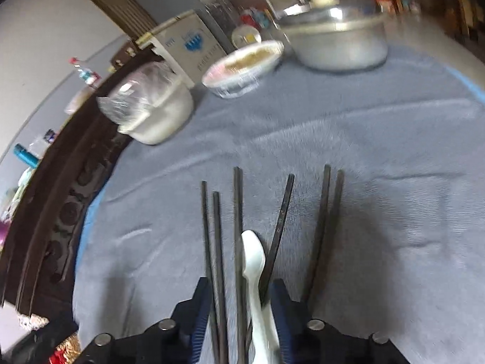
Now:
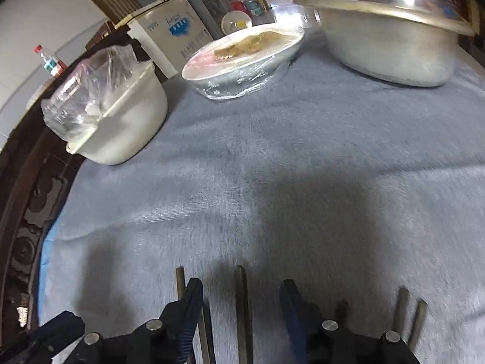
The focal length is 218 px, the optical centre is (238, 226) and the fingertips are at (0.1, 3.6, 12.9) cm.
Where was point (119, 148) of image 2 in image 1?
[161, 129]
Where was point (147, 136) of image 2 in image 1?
[181, 122]
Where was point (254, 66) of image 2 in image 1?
[250, 75]
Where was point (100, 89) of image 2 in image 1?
[149, 89]
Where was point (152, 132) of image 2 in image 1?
[185, 120]
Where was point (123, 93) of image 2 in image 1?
[164, 93]
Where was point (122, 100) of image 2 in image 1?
[165, 97]
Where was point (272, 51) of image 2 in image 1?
[262, 65]
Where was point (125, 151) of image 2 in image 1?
[165, 132]
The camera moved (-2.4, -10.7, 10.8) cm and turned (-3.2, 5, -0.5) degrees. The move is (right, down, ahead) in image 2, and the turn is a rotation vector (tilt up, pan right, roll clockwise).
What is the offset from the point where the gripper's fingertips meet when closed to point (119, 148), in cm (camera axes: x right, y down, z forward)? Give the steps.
In image 1: (161, 129)
Lens distortion: too large to triangulate
Estimated depth ~ 24.4 cm
Right of the camera ~ -15.9 cm
Down from the camera ~ -10.4 cm
From the fingertips = (right, down, depth) - fingertips = (-15.9, -10.4, 24.4) - (0.1, 3.6, 12.9) = (-16.0, -14.0, 11.5) cm
Between the fingers? no
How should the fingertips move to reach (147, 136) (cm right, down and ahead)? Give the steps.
In image 1: (181, 122)
Lens distortion: too large to triangulate
Estimated depth ~ 26.1 cm
Right of the camera ~ -12.4 cm
Down from the camera ~ -12.3 cm
From the fingertips = (right, down, depth) - fingertips = (-12.4, -12.3, 26.1) - (0.1, 3.6, 12.9) = (-12.5, -15.9, 13.2) cm
Between the fingers? no
